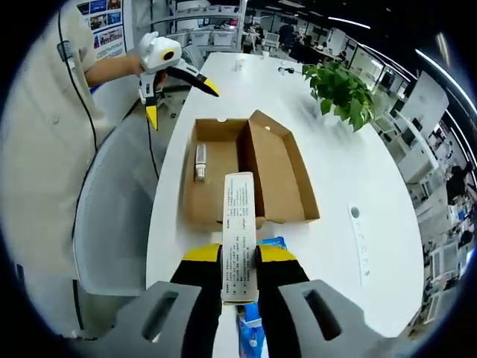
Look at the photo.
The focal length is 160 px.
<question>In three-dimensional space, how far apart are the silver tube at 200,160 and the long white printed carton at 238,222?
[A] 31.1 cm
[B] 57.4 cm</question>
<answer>[A]</answer>
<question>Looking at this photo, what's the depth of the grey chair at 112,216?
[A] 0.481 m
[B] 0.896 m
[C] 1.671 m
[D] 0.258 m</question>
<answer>[D]</answer>
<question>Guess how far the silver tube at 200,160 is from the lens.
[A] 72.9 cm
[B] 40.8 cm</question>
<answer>[B]</answer>
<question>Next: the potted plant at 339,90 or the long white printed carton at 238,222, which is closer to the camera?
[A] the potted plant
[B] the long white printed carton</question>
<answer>[B]</answer>
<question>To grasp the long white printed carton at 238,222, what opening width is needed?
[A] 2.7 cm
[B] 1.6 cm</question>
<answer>[A]</answer>
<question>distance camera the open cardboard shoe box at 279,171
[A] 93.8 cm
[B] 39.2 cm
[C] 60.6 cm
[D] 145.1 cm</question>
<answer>[B]</answer>
